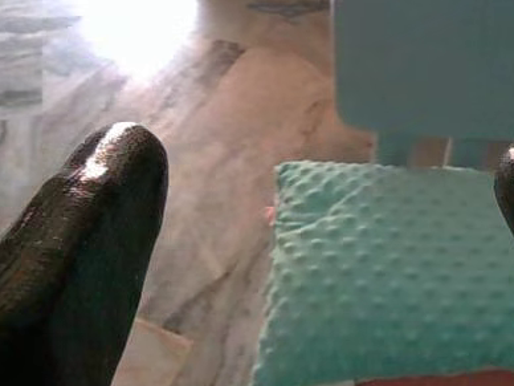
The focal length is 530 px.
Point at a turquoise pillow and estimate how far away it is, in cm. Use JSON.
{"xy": [400, 275], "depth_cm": 47.8}
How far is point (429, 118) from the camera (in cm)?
61.9
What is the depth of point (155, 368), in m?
0.848
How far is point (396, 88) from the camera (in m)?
0.597
